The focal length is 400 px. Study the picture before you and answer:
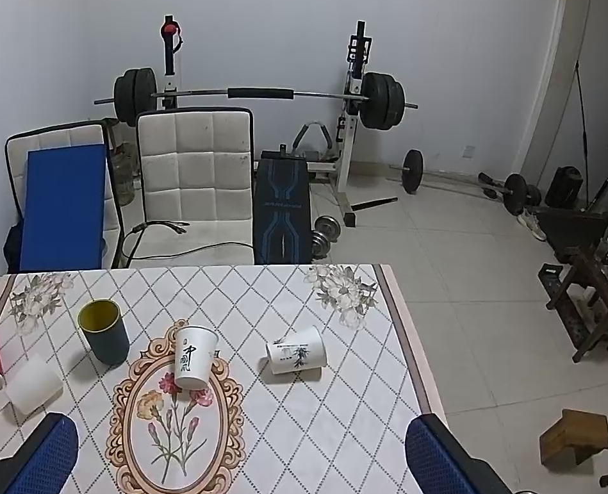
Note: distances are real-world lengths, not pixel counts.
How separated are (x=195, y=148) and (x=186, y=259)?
1.250 ft

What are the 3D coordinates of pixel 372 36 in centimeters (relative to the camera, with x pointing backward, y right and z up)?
(-213.5, 45.3, 127.9)

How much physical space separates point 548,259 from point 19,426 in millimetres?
2846

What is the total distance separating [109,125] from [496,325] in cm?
229.6

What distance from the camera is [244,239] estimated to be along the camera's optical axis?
4.495 ft

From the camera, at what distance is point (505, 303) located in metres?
1.936

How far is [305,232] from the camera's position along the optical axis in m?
1.900

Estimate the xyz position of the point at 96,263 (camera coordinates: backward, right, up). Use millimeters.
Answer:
(-1122, -648, -39)

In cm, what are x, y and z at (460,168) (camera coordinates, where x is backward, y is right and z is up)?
(-282.6, 120.1, 62.2)

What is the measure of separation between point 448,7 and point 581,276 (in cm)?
182.0

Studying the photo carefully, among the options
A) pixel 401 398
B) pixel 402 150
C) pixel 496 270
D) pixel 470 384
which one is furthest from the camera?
pixel 402 150

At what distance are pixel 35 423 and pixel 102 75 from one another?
2.128 metres

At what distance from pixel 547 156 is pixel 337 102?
1808mm

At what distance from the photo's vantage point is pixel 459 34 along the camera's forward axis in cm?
216.3

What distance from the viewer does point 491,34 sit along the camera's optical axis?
2161 mm

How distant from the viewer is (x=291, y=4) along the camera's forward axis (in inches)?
76.79

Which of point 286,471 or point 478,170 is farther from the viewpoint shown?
point 478,170

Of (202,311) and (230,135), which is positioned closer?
(202,311)

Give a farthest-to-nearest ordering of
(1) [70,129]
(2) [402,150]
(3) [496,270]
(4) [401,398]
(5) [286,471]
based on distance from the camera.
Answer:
(2) [402,150], (3) [496,270], (1) [70,129], (4) [401,398], (5) [286,471]

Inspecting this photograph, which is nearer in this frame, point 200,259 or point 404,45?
point 200,259

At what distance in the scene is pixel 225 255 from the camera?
129.5 cm

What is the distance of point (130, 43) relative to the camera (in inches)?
74.92

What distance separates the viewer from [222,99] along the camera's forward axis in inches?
83.38
